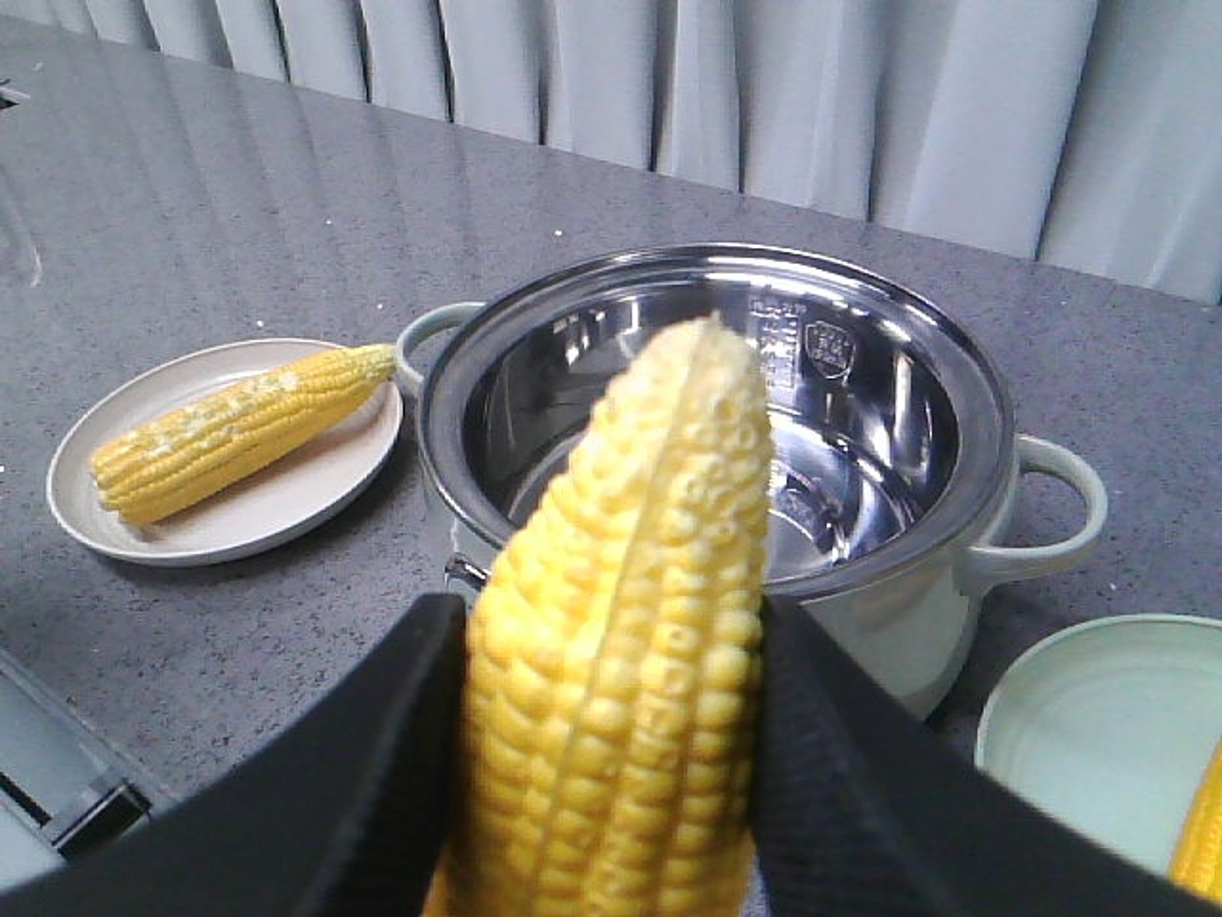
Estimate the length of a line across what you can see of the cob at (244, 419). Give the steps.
True span: about 4.8 cm
Edge pixels: (229, 386), (265, 464)
Span in pixels = sqrt((265 - 229)^2 + (464 - 386)^2) = 86 px
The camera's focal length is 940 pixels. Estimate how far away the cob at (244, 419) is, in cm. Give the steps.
Distance from the camera = focal length * true span / span in pixels = 940 * 4.8 / 86 = 52.5 cm
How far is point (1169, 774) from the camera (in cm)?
37.6
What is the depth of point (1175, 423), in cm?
55.3
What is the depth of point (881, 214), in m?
0.773
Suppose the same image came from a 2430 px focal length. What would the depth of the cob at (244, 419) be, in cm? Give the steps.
Distance from the camera = focal length * true span / span in pixels = 2430 * 4.8 / 86 = 135.6 cm
